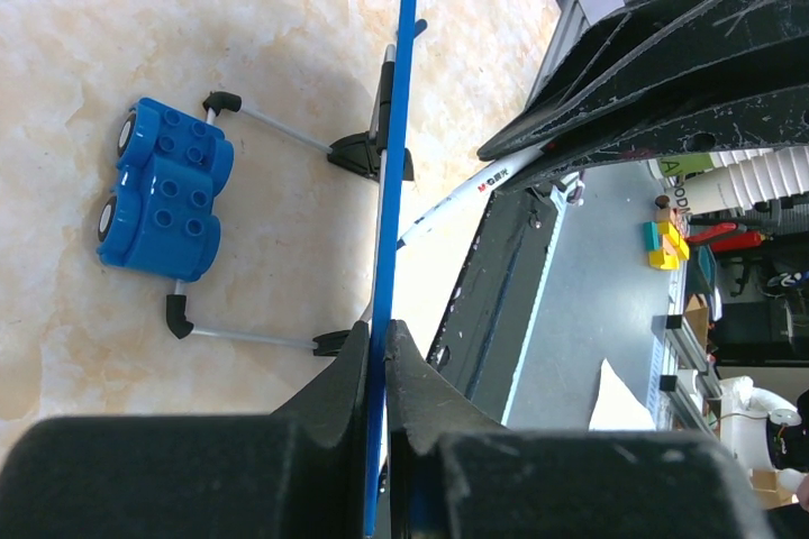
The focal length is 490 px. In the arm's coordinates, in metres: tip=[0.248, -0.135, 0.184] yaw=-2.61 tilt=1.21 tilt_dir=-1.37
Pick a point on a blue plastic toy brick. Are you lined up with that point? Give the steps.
Blue plastic toy brick: at (158, 227)
Going straight down, the gripper lands at: (180, 351)
Gap right in the picture ~ -0.031 m
Gap up in the picture ~ 0.058 m
Picture right, in the arm's axes = (cos(yaw), sin(yaw)) = (cos(-2.61), sin(-2.61)) = (-0.862, -0.507)
Picture up, in the arm's axes = (-sin(yaw), cos(yaw)) = (0.507, -0.862)
Move = gap right * picture right + gap up * picture up = -0.031 * (-0.862, -0.507) + 0.058 * (0.507, -0.862) = (0.056, -0.034) m
Goal = tip + move = (0.248, -0.135) + (0.056, -0.034) = (0.304, -0.169) m
Distance to move = sqrt(0.056**2 + (-0.034)**2) = 0.066 m
Lined up (within 0.02 m)? 0.066 >= 0.02, so no
